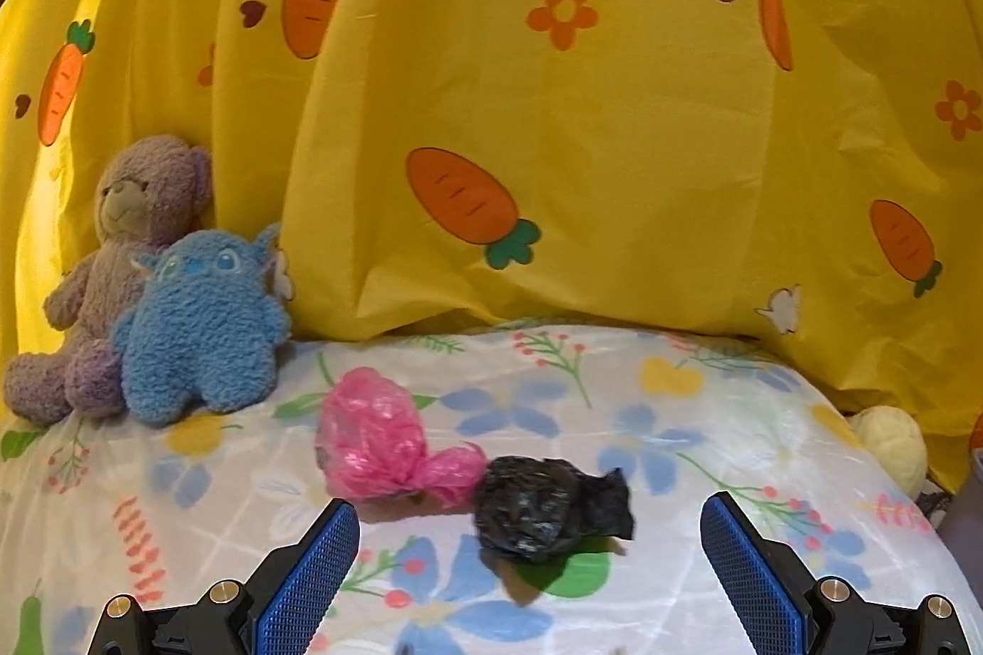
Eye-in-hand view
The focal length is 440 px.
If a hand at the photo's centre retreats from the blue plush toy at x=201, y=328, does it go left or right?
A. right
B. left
A. right
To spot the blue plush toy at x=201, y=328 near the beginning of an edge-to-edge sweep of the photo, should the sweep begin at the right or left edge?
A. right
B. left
B. left
